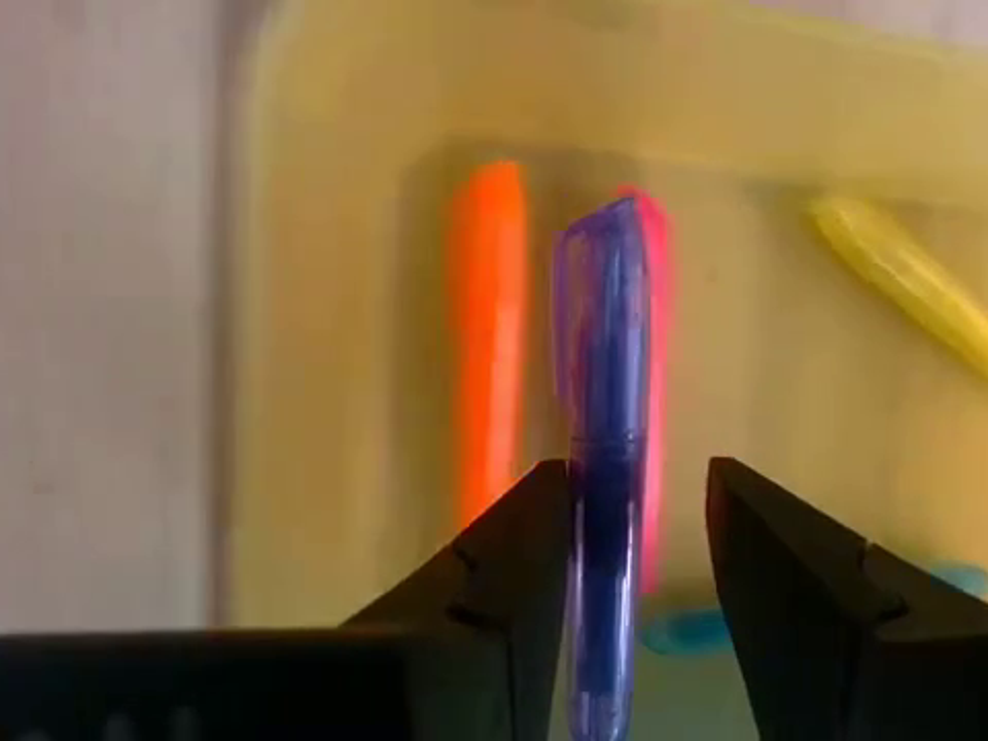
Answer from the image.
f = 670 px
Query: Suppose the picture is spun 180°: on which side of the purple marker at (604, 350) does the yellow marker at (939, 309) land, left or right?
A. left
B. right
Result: A
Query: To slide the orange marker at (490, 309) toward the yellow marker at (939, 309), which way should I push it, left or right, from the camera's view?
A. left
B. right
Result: B
